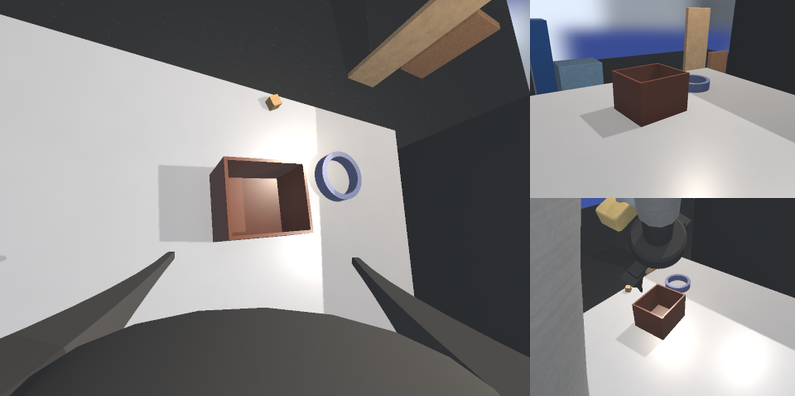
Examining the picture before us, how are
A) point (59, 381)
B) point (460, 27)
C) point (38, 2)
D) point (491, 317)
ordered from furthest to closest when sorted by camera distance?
1. point (460, 27)
2. point (38, 2)
3. point (491, 317)
4. point (59, 381)

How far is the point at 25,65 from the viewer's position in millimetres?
314

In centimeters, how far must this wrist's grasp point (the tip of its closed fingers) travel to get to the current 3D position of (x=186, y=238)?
24.6

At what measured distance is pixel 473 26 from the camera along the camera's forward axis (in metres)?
1.79

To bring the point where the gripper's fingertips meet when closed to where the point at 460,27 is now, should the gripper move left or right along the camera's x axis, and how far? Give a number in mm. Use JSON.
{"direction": "right", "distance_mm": 1442}

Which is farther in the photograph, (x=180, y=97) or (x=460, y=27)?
(x=460, y=27)

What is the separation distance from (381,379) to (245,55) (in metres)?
1.77

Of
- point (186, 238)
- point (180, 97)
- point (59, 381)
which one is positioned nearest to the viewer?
point (59, 381)

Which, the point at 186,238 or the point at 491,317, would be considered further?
the point at 491,317

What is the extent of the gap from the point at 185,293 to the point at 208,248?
2.66 inches

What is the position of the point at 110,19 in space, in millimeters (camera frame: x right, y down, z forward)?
(-779, -904, 1232)

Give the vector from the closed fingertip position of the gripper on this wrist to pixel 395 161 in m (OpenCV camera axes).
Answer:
(0.311, -0.121, 0.445)

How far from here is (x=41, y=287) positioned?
279 mm

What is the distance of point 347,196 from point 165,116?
0.35m

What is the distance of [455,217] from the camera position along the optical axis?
58.0 cm

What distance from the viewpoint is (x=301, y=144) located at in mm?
475

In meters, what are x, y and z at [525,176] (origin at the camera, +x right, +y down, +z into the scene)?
(0.506, -0.043, 0.475)

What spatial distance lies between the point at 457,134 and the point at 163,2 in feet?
5.27

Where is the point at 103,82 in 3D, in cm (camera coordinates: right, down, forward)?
(-23.0, -16.5, 34.9)

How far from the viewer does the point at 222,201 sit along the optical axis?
0.32 m

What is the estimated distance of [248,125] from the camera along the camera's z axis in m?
0.43

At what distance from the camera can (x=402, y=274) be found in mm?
520

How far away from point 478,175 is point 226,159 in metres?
0.58

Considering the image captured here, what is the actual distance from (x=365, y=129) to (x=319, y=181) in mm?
204

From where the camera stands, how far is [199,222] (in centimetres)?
36.6

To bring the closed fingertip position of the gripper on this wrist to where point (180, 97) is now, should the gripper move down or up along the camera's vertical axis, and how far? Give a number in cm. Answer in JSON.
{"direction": "up", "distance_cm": 19.4}
